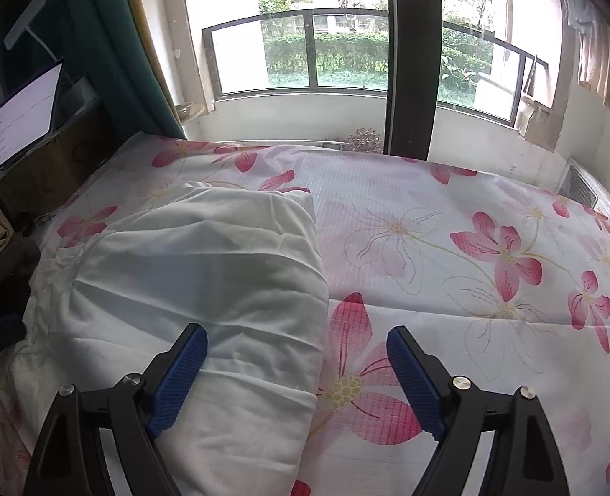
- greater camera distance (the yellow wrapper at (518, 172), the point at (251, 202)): not visible
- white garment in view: YES
